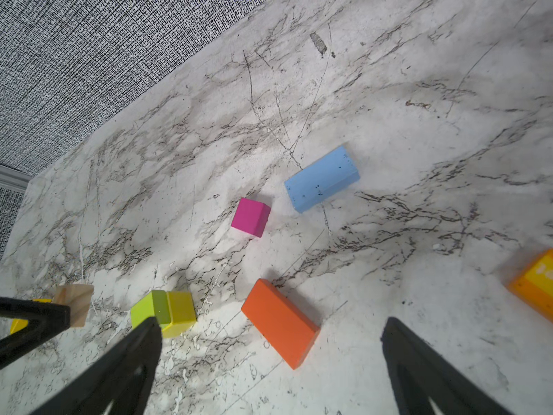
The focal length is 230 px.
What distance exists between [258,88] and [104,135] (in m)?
0.39

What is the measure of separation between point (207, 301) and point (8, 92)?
623 millimetres

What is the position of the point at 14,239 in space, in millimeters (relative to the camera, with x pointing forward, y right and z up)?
(540, -623, -71)

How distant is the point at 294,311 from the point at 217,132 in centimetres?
23.0

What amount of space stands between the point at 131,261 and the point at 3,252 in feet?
1.96

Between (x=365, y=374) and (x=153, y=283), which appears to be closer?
(x=365, y=374)

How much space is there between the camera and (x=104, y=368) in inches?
2.65

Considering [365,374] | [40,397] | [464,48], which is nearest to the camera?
[365,374]

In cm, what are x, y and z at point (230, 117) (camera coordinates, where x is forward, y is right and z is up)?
(30.2, -6.2, 11.2)

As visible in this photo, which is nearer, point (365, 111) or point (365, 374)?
point (365, 374)

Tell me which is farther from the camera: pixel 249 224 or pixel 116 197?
pixel 116 197

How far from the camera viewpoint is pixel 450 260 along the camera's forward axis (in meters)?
0.15

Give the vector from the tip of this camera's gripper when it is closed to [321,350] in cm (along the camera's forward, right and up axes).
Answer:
(7.8, 3.5, -5.0)

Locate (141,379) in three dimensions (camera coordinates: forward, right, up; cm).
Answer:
(8.3, -4.8, -5.7)

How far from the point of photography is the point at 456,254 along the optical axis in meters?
0.15

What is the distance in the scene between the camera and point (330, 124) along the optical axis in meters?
0.23

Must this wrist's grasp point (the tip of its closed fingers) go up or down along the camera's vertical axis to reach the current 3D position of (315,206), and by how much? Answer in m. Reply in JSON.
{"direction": "up", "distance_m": 0.048}

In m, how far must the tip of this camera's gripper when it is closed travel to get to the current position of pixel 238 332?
0.13

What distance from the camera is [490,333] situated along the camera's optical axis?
13.7 centimetres

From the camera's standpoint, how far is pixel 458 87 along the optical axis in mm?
182

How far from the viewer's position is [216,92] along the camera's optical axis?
334mm

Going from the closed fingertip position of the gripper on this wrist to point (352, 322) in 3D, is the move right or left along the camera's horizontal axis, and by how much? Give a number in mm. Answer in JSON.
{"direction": "right", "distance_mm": 57}

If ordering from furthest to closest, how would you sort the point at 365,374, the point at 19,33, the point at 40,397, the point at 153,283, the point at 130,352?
the point at 19,33 > the point at 40,397 > the point at 153,283 > the point at 365,374 > the point at 130,352

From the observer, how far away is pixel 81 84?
46.7 centimetres

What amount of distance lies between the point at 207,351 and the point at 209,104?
29.2 centimetres

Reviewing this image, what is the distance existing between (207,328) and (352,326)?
135mm

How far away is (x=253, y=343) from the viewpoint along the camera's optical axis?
0.20m
